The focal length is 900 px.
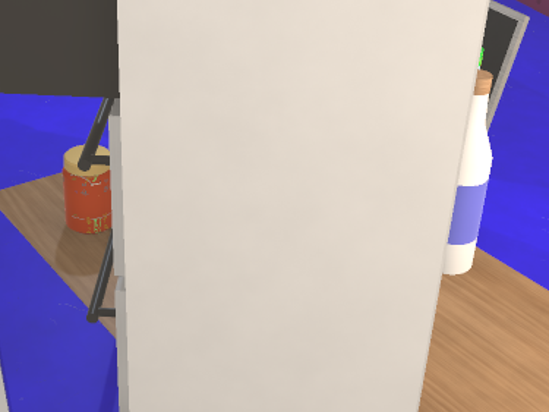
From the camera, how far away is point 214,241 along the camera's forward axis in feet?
2.19

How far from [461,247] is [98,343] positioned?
1.350 ft

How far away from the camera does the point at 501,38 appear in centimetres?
117.9

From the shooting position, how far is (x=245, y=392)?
74.6cm

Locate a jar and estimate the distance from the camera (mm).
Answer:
(87,194), 1020 mm

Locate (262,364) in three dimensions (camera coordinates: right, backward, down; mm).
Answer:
(-10, -730, 127)

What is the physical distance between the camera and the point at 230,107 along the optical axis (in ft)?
2.01

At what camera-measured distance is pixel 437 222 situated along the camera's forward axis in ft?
2.17

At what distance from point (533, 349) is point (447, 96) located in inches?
16.16

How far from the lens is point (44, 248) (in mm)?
1025

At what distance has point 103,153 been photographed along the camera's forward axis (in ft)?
3.39

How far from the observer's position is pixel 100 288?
82.2 cm

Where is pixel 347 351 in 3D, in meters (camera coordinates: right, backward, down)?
(0.058, -0.723, 0.115)
